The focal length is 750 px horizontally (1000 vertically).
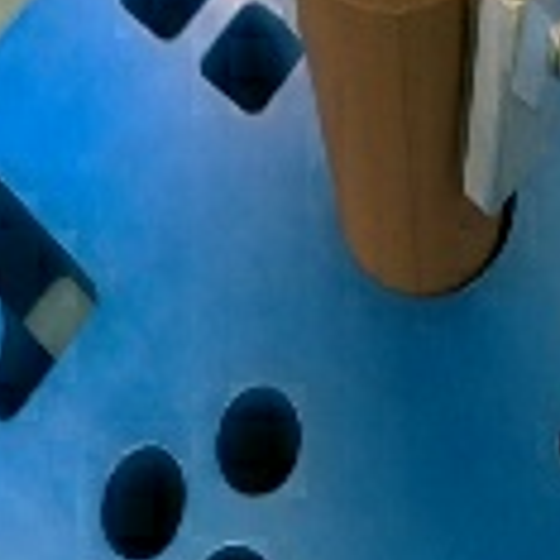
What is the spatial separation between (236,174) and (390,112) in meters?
0.07

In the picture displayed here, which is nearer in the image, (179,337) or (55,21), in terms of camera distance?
(179,337)

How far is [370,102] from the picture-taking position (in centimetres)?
12.5

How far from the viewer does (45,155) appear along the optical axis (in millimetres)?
204

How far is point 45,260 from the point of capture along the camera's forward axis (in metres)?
0.24

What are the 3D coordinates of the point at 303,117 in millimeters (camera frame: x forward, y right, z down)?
(193, 6, -32)

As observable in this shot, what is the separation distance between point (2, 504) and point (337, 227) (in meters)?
0.09

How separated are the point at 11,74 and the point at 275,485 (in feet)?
0.37

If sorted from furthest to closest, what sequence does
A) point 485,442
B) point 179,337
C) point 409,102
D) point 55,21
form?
point 55,21 > point 179,337 > point 485,442 > point 409,102

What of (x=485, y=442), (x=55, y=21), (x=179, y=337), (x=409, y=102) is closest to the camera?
(x=409, y=102)

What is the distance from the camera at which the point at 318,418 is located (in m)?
0.17

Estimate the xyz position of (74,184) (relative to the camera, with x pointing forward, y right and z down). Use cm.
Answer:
(20.0, -5.3, -1.9)

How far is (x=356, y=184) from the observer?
0.477ft

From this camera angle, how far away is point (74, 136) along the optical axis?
0.20 meters

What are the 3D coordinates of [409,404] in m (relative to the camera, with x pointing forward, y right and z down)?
(0.163, 0.028, 0.020)

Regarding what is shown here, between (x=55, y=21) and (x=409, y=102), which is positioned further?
(x=55, y=21)

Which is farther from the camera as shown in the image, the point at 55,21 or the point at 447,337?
the point at 55,21

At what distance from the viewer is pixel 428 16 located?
110 mm

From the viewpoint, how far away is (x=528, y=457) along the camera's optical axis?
15.4 centimetres

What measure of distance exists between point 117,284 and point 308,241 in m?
0.05

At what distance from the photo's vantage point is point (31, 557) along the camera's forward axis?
0.17 metres

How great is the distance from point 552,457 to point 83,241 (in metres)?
0.12

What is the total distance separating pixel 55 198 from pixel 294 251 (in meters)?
0.07
